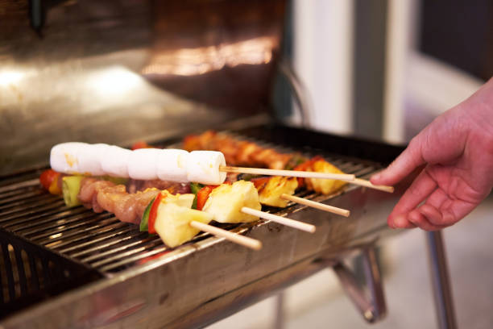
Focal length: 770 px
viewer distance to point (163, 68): 92.0 cm
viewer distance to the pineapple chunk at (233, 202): 63.4 cm
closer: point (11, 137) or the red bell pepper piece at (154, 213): the red bell pepper piece at (154, 213)
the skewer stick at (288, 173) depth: 65.6 cm
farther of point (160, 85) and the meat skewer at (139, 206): point (160, 85)
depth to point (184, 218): 61.2 cm
